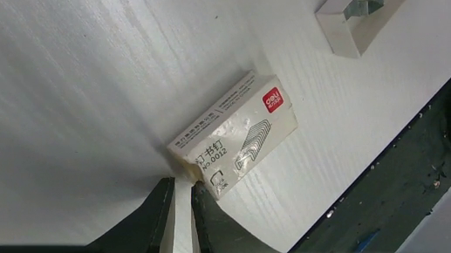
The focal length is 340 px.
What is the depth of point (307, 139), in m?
0.19
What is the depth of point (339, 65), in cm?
18.1
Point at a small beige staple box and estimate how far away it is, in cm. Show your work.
Location: (250, 119)
Edge pixels: (191, 174), (283, 90)
Span in the image = sqrt((283 - 191)^2 + (174 - 90)^2) = 125 px
Physical span: about 5.2 cm
Depth = focal length * physical span / span in the image = 340 * 5.2 / 125 = 14.1 cm
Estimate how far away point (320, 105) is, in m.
0.18
